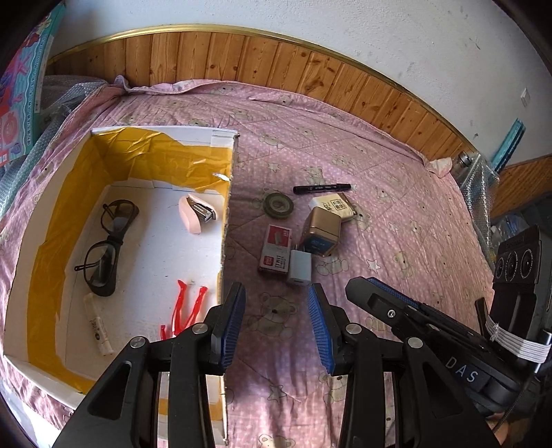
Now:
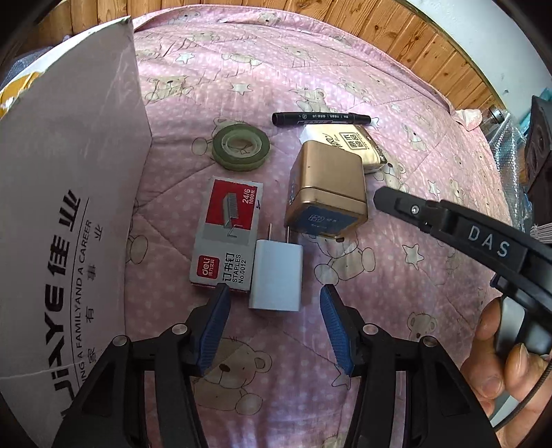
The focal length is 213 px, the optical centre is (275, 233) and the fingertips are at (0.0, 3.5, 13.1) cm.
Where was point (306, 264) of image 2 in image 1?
[313, 263]
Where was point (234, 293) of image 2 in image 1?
[280, 273]
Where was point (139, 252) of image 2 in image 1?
[230, 254]
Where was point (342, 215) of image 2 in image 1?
[327, 242]
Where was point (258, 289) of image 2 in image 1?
[292, 271]
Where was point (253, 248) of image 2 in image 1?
[289, 254]
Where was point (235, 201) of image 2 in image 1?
[280, 235]
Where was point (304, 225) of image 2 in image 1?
[311, 245]
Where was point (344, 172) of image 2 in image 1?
[330, 222]
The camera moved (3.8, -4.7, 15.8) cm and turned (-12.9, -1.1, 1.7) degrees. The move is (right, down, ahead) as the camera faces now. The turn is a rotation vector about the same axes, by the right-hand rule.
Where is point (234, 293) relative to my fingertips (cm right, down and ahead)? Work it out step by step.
Same point in image 1: (280, 273)
Lens distortion: small
Corrected for the turn = (280, 273) rotated by (12.9, 1.1, -1.7) degrees = (284, 224)
Disparity in y = 224 - 293 = -69 px
Pixels from centre = 224 - 233 = -9 px
Depth = (focal length · move down - pixels from centre · move ahead) / disparity = (213 · (-4.7) - (-9) · 15.8) / (-69) = (-1001.1 - (-142.2)) / (-69) = -858.9 / (-69) = 12.4 cm
Right of the camera ≈ -2.5 cm
Down from the camera ≈ 3.6 cm
From the fingertips = (right, down, depth) - fingertips = (-2.5, 3.6, 12.4) - (0.0, 3.5, 13.1) = (-2.5, 0.1, -0.7) cm
Between the fingers? maybe
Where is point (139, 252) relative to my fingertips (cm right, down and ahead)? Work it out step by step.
Same point in image 1: (230, 254)
Lens distortion: too large to triangulate
Estimated depth ≈ 12.4 cm
Right of the camera ≈ -9.4 cm
Down from the camera ≈ 1.3 cm
From the fingertips = (right, down, depth) - fingertips = (-9.4, 1.3, 12.4) - (0.0, 3.5, 13.1) = (-9.4, -2.2, -0.7) cm
Between the fingers? no
